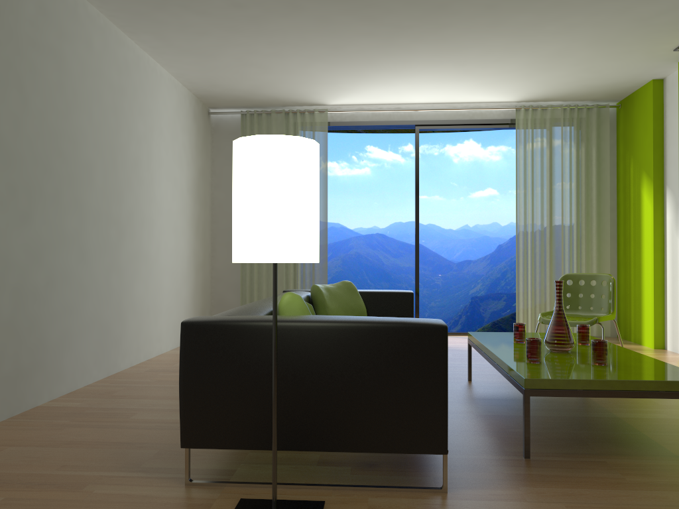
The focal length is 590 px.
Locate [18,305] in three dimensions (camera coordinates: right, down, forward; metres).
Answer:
(-1.78, 0.28, 3.27)

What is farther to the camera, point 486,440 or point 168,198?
point 168,198

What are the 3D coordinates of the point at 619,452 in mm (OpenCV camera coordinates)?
(1247, 884, 2617)

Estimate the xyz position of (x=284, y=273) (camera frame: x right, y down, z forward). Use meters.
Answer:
(-0.63, 0.22, 6.73)

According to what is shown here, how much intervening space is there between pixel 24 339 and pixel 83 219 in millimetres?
973

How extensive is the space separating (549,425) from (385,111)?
4.46 metres

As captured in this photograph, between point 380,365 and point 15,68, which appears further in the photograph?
point 15,68

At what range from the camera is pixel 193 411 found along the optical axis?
221cm

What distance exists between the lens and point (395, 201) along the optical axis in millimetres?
12983

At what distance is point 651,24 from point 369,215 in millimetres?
8753

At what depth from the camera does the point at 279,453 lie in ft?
8.54

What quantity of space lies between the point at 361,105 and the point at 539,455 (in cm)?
494

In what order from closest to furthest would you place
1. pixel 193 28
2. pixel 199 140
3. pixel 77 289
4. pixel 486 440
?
pixel 486 440 → pixel 77 289 → pixel 193 28 → pixel 199 140

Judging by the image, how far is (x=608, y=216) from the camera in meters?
6.49

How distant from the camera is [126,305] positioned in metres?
4.66

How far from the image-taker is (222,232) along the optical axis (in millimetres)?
6949

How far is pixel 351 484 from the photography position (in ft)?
7.35

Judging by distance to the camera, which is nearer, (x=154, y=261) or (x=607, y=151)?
(x=154, y=261)

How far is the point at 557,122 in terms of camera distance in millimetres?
6557

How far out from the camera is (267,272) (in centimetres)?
679

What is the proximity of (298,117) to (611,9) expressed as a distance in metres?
3.54

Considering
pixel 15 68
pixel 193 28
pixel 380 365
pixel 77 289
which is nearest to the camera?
pixel 380 365

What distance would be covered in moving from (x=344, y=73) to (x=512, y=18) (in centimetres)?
175
